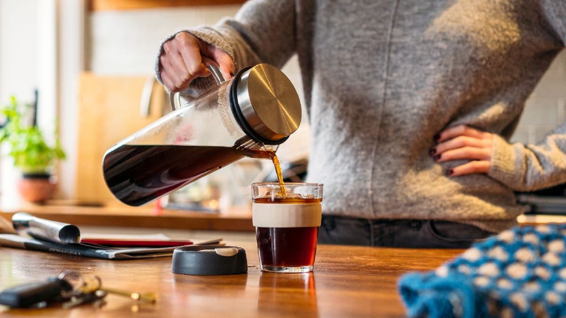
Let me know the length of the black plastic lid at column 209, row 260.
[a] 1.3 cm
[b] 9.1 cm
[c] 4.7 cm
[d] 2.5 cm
b

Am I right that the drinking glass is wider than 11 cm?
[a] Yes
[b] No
b

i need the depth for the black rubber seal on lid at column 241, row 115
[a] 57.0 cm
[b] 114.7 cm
b

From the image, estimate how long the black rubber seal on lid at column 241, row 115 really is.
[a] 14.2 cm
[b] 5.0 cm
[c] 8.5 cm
c

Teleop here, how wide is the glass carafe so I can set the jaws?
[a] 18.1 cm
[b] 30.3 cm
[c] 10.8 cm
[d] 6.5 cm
c

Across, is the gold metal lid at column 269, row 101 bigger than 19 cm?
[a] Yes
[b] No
b

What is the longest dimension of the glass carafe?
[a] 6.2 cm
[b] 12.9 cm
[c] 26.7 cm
c

